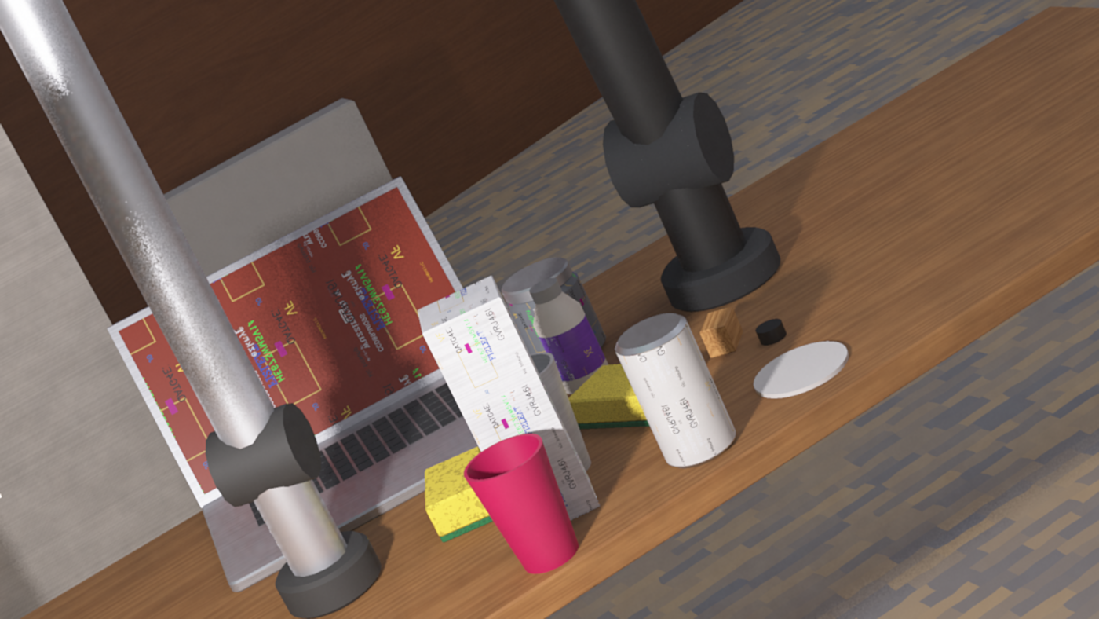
**Question:** What's the depth of the box at (501,382) in this frame?
**Answer:** Approx. 5.4 feet.

**Question:** From the camera, how far is the bottle at (566,334)?
**Answer:** Approx. 6.3 feet.

**Question:** Roughly how far is the bottle at (566,334) from the cup at (524,501) in the actual scene?
**Answer:** Approx. 1.2 feet.

**Question:** How far is the sponge at (453,498) from where the picture was taken?
**Answer:** Approx. 5.7 feet.

**Question:** Tell me how much more distant the surface at (731,184) is than the cup at (524,501).
**Answer:** Approx. 9.0 feet.

